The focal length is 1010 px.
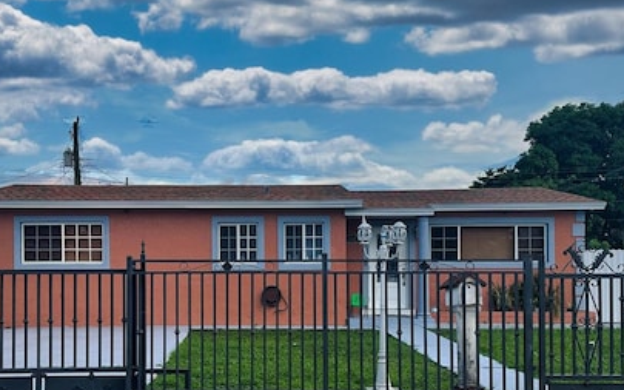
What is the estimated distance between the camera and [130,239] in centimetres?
2195

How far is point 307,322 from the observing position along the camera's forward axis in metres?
21.8

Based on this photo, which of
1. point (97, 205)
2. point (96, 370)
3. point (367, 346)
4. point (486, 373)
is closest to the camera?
point (96, 370)

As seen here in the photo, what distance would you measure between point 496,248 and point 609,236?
75.5 feet

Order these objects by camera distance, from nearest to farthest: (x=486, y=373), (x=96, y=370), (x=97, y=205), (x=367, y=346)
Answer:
1. (x=96, y=370)
2. (x=486, y=373)
3. (x=367, y=346)
4. (x=97, y=205)

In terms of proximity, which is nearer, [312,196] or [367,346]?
[367,346]

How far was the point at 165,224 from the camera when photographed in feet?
72.5

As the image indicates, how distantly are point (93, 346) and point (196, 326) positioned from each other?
464 centimetres

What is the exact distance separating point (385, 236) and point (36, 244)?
8.38 m

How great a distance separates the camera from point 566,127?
47696mm

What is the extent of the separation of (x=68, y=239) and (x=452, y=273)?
46.2 ft

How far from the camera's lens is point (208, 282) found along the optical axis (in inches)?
831

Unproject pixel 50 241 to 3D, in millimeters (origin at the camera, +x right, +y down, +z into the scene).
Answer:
(-5738, 1014, 21855)

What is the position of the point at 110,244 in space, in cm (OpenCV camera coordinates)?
(-441, 108, 2188)

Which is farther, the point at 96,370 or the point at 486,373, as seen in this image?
the point at 486,373

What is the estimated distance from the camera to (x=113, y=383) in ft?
29.4

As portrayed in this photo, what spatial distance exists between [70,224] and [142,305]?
1341 cm

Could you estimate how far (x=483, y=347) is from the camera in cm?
1684

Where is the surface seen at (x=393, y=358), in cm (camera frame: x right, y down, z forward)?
(113, 227, 1413)

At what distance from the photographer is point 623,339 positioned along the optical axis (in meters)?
8.82

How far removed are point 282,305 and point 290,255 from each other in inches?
44.4

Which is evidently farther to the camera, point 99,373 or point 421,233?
point 421,233

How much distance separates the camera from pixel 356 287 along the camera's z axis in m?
23.0
